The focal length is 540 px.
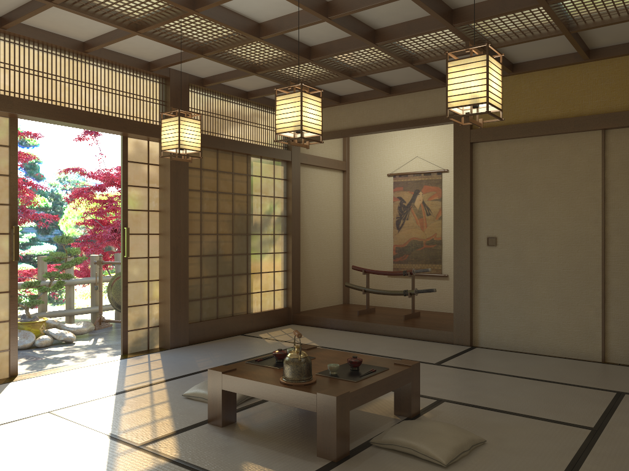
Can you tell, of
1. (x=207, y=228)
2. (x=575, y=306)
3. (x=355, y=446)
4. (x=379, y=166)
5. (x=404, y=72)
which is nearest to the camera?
(x=355, y=446)

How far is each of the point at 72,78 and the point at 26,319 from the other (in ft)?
10.6

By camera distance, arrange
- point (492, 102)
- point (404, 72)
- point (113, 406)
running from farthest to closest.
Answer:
point (404, 72), point (113, 406), point (492, 102)

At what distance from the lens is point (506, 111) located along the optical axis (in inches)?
227

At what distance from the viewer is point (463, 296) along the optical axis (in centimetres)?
597

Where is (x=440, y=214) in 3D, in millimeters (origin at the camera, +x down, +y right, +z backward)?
(-289, 1762, -7642)

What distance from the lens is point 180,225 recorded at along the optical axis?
590 centimetres

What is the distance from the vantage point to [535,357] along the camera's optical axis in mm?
5389

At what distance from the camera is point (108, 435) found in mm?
3276

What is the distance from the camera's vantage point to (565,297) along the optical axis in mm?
5421

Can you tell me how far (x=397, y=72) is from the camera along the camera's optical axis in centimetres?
593

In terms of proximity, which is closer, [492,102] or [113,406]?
[492,102]

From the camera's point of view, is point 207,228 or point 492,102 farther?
point 207,228

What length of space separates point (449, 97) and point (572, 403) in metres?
2.49

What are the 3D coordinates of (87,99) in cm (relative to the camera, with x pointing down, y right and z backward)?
(-129, -214, -514)

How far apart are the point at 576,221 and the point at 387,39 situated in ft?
8.43

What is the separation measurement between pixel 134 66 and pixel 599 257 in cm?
493

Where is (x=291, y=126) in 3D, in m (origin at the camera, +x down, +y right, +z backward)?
(-0.69, -0.14, -3.43)

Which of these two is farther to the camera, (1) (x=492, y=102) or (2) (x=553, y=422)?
(2) (x=553, y=422)

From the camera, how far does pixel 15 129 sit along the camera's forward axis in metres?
4.71

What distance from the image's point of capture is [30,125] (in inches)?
425

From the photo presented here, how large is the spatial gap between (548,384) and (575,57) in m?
3.15

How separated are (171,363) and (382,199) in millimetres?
4290
